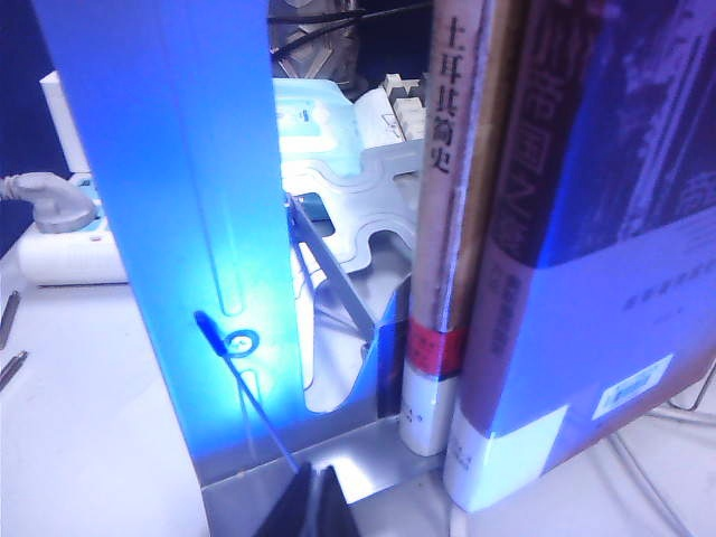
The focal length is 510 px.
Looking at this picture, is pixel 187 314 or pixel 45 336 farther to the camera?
pixel 45 336

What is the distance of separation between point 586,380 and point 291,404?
95 millimetres

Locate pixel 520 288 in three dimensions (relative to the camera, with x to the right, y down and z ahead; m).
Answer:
(0.036, 0.004, 0.118)

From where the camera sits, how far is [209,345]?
134 millimetres

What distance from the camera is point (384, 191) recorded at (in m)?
0.342

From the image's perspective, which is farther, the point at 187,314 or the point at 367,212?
the point at 367,212

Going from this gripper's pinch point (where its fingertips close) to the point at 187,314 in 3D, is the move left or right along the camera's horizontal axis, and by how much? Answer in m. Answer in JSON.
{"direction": "left", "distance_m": 0.035}

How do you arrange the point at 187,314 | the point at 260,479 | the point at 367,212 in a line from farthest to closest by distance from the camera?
the point at 367,212
the point at 260,479
the point at 187,314

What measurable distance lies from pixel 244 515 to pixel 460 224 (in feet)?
0.382

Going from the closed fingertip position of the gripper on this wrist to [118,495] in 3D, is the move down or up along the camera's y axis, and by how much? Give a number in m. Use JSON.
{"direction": "down", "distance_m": 0.057}

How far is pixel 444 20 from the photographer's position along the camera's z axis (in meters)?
0.110

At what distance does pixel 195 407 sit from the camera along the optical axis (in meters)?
0.149

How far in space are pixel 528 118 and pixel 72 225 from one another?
0.299 metres

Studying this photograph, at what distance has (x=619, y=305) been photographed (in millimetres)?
140

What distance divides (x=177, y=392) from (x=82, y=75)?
8.4cm

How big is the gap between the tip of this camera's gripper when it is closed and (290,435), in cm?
8.5

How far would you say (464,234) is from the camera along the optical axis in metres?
0.127

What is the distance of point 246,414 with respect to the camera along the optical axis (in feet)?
0.535

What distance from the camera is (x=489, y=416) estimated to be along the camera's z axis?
0.148 metres

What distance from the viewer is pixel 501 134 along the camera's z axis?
0.113m

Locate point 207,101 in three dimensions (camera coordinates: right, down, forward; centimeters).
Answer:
(-3.1, -3.3, 10.0)

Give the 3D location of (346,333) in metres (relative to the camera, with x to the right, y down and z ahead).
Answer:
(-0.012, 0.036, 0.287)

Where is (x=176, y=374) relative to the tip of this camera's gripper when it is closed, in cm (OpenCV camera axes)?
(-4.1, -1.0, 4.0)

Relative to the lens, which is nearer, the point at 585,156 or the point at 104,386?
the point at 585,156

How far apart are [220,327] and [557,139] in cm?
9.2

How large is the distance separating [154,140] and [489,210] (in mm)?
76

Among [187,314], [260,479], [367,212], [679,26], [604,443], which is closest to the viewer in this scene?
[679,26]
